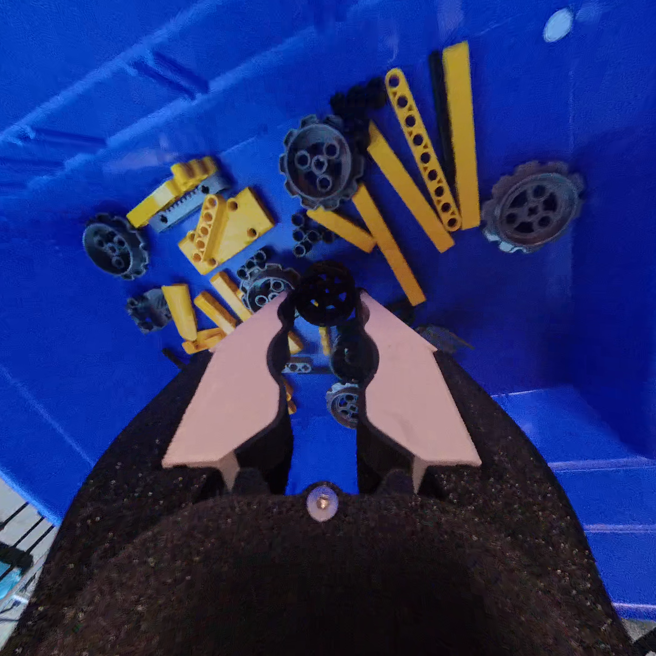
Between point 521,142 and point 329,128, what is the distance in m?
0.08

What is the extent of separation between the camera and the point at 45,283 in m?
0.15

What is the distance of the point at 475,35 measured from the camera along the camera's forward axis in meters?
0.11

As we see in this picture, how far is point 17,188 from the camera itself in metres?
0.12

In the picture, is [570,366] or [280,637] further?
[570,366]

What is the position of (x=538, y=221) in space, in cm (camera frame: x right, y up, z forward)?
(9.7, 4.9, 12.9)

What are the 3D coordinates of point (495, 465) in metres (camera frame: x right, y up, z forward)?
(0.037, -0.030, 0.063)

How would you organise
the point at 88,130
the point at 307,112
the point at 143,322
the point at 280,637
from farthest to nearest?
the point at 143,322 → the point at 307,112 → the point at 88,130 → the point at 280,637

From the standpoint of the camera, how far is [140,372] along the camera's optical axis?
194 millimetres

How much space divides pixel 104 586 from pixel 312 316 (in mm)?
113

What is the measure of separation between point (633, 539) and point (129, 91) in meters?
0.23

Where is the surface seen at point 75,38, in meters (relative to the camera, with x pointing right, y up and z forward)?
(-0.055, 0.063, 0.062)

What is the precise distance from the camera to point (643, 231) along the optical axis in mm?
100

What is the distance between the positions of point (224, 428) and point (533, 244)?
145 millimetres

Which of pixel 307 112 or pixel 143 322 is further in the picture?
pixel 143 322

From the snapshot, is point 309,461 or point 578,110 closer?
point 578,110

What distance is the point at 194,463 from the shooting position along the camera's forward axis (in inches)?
2.48

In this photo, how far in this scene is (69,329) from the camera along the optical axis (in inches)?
6.34

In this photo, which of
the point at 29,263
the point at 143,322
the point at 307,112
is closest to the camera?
the point at 307,112

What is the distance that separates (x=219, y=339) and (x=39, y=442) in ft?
0.32

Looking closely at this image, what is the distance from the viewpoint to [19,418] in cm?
13.8

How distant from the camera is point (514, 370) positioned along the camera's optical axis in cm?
17.2

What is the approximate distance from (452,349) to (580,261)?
72 millimetres
